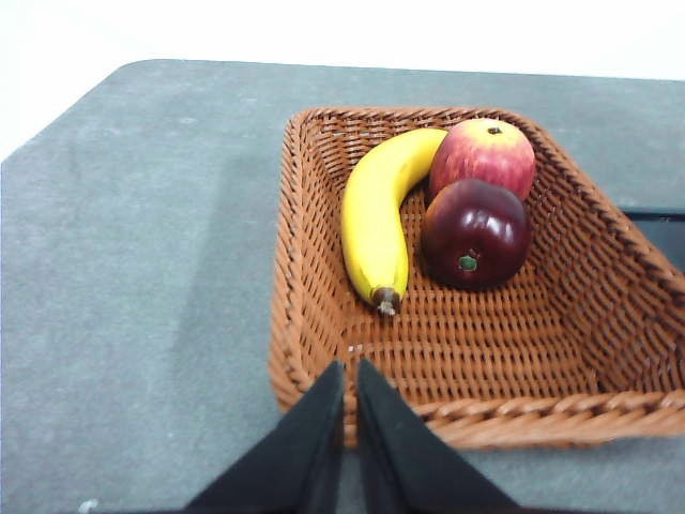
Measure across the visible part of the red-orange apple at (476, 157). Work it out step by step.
Real span ≈ 6.5 cm
Edge pixels: (435, 155), (534, 161)
Span in pixels = √((534 − 435)² + (161 − 155)²) = 99 px
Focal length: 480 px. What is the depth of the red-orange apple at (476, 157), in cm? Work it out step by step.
Depth = focal length × real span / span in pixels = 480 × 6.5 / 99 = 31.5 cm
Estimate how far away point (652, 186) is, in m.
0.442
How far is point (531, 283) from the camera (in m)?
0.308
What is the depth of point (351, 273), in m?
0.267
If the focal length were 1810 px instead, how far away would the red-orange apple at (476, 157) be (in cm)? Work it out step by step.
Depth = focal length × real span / span in pixels = 1810 × 6.5 / 99 = 118.8 cm
